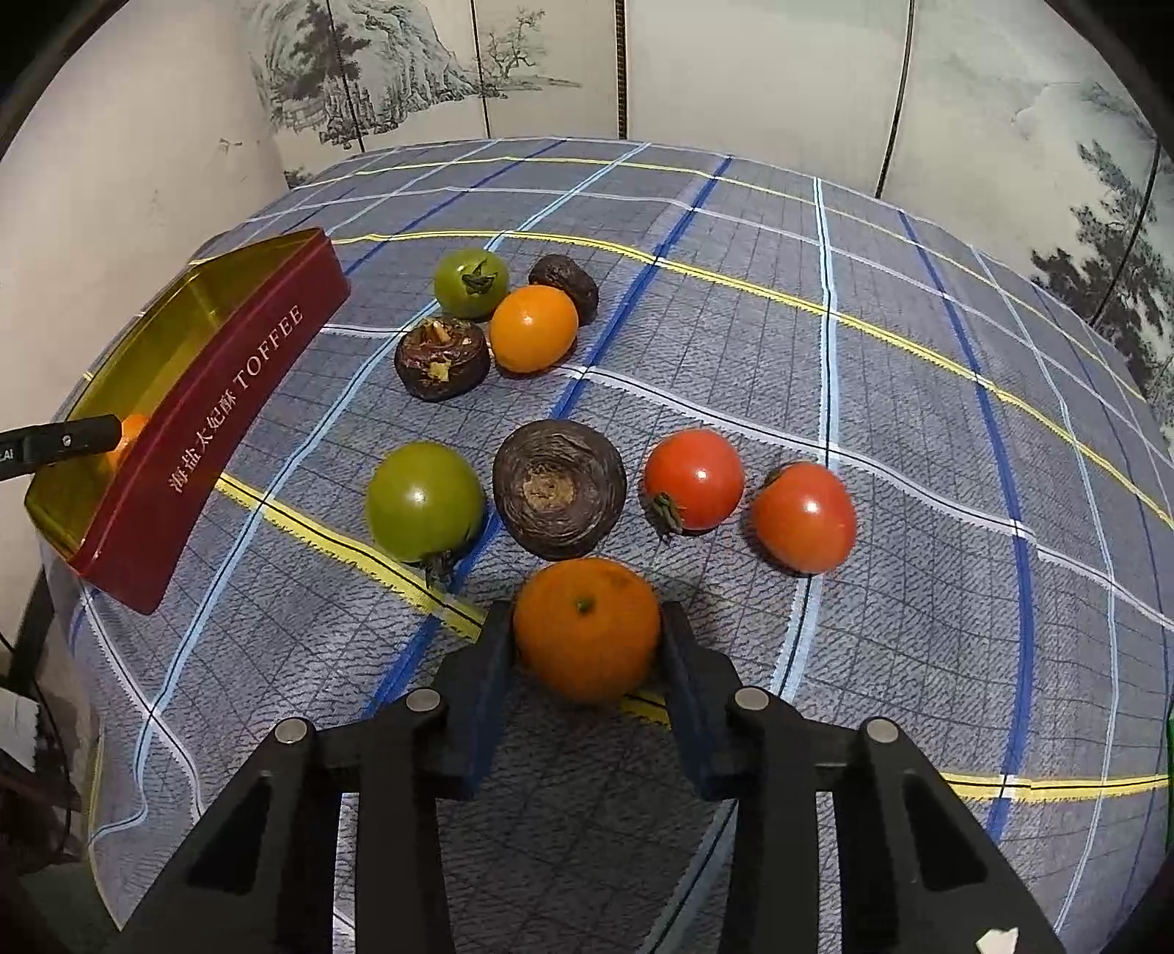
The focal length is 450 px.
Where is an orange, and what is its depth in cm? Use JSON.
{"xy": [585, 617], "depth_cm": 10.0}
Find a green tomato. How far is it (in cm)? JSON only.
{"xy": [470, 282], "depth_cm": 18.7}
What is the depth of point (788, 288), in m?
0.222
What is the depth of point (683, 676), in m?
0.085
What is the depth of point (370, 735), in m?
0.063
